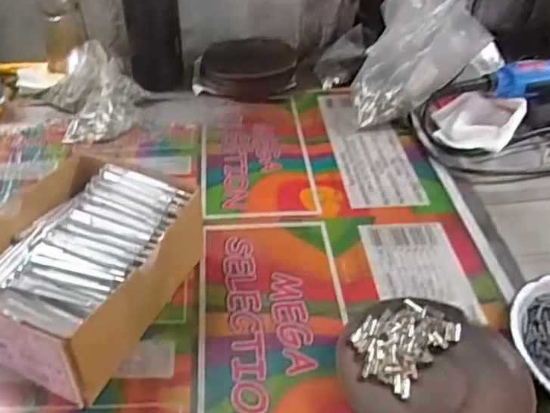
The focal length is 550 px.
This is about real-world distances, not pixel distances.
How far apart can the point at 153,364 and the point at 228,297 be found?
0.260 ft

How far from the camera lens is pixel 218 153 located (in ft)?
1.88

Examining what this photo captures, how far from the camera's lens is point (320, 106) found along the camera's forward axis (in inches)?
25.69

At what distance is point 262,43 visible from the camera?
71.1cm

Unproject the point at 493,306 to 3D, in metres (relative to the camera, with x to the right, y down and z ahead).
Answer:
(0.158, 0.073, 0.428)

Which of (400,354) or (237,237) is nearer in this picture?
(400,354)

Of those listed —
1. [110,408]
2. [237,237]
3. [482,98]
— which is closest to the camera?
[110,408]

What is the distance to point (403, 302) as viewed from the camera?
407mm

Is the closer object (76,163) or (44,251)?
(44,251)

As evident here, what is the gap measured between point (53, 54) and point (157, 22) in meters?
0.14

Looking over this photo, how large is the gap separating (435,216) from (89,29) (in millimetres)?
479

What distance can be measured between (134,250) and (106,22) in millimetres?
421

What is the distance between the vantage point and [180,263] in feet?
1.37

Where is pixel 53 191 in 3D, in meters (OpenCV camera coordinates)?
(-0.178, -0.012, 0.428)

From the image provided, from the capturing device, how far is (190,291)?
1.414ft

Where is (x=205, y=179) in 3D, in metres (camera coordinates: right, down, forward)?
(-0.069, -0.026, 0.539)

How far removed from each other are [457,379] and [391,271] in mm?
103

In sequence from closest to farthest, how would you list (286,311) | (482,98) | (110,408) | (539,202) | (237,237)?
(110,408) → (286,311) → (237,237) → (539,202) → (482,98)

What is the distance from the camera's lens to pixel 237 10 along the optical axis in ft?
2.29

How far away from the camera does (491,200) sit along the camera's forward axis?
0.54 m

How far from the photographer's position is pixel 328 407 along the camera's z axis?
359mm

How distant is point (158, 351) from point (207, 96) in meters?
0.37

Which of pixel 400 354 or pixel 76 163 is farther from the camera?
pixel 76 163
